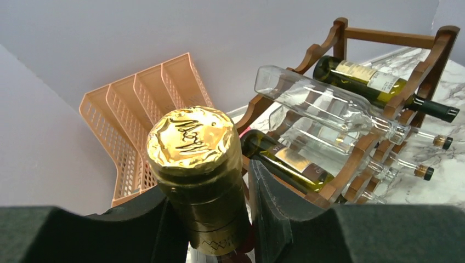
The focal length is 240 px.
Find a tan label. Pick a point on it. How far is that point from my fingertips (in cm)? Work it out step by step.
Where the fingertips would meet: pixel (223, 164), depth ≈ 14.9 cm
Tan label: pixel (352, 69), depth ≈ 53.2 cm
Ahead = object depth − fingertip depth = 53.2 − 14.9 = 38.3 cm
Right of the fingertips ≈ 27.4 cm
Down from the fingertips ≈ -16.5 cm
Total distance = √(ahead² + right² + down²) = √(38.3² + 27.4² + (-16.5)²) = 49.9 cm
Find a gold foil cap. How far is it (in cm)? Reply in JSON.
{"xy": [191, 136], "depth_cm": 8.1}
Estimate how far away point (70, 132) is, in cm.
68.2
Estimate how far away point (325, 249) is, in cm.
4.2
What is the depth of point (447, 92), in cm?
65.1
